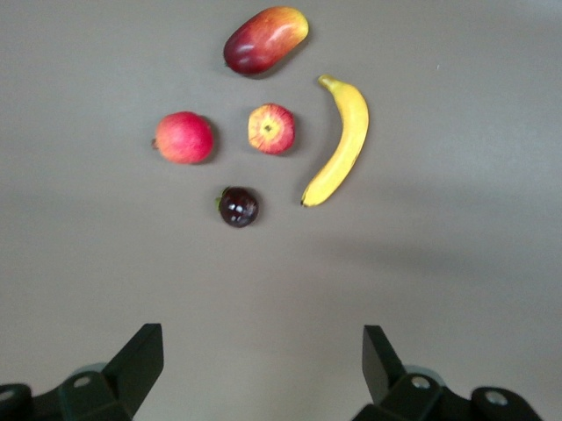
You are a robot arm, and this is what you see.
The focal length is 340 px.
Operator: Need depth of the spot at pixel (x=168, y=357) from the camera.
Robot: 23.8 inches.
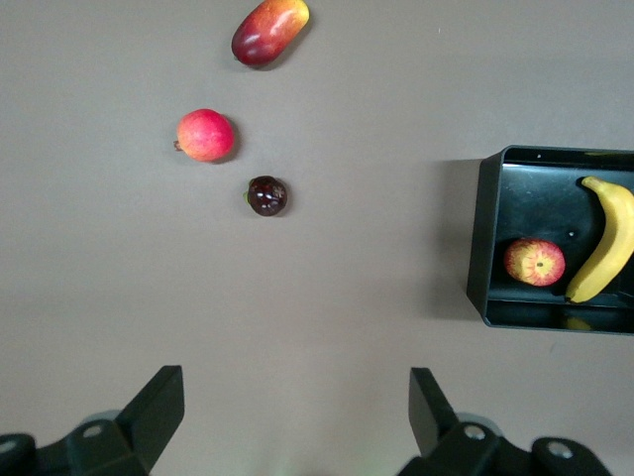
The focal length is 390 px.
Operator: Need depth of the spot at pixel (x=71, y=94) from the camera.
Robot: 23.9 inches.
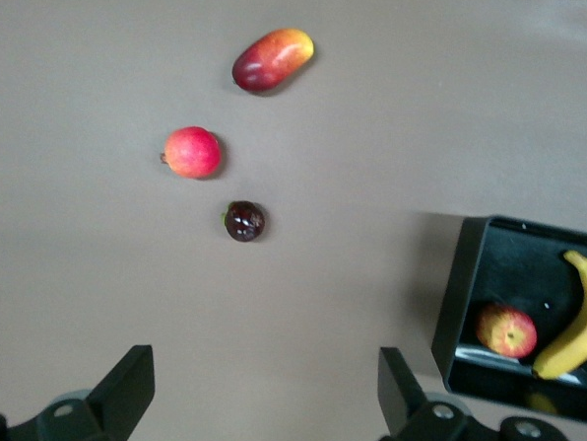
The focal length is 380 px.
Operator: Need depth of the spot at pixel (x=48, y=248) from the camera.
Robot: 24.9 inches.
